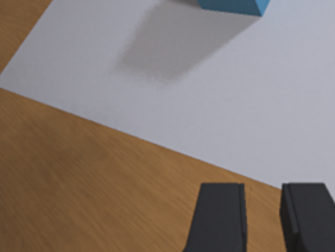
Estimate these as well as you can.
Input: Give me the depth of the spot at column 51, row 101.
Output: About 0.341m.
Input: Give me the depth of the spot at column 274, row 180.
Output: About 0.205m.
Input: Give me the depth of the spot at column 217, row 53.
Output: About 0.268m.
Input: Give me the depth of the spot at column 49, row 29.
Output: About 0.397m.
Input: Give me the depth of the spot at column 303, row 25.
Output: About 0.239m.
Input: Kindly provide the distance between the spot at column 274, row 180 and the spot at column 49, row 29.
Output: About 0.300m.
